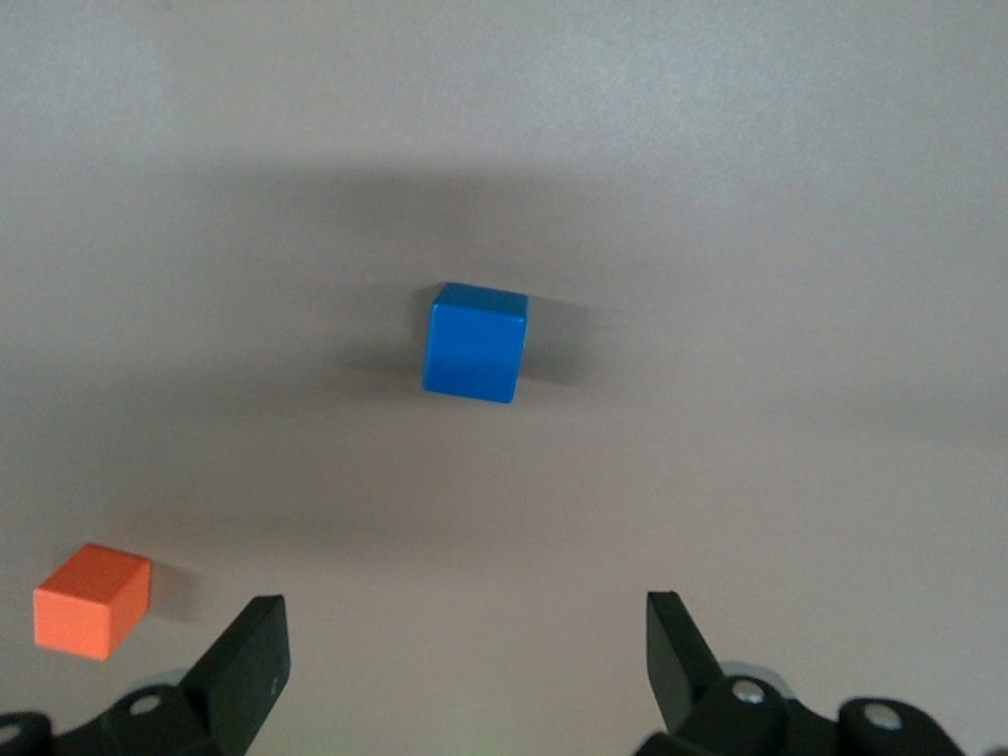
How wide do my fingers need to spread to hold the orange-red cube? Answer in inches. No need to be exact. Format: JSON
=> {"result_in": 3}
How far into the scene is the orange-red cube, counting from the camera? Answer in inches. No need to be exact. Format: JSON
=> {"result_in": 16}
